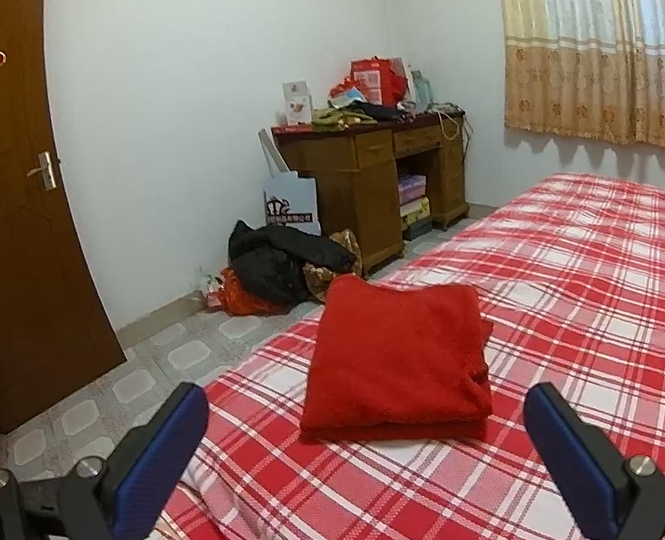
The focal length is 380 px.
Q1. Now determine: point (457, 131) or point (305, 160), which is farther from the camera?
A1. point (457, 131)

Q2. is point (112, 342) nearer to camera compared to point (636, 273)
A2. nope

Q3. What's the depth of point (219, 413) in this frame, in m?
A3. 0.38 meters

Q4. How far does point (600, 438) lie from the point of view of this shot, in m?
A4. 0.07 meters

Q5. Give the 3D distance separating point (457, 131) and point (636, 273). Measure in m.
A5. 1.91 meters

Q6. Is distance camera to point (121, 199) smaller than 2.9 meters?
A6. yep

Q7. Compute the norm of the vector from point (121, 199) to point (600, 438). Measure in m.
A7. 1.78 meters

